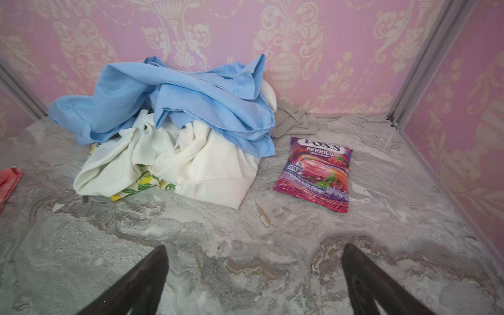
Depth aside, aligning with the plain light blue cloth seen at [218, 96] needs a move of 6.3 centimeters left and 2.5 centimeters up.
In the pointing direction, the distance still to close between the jaws and the plain light blue cloth is 28.8 centimeters.
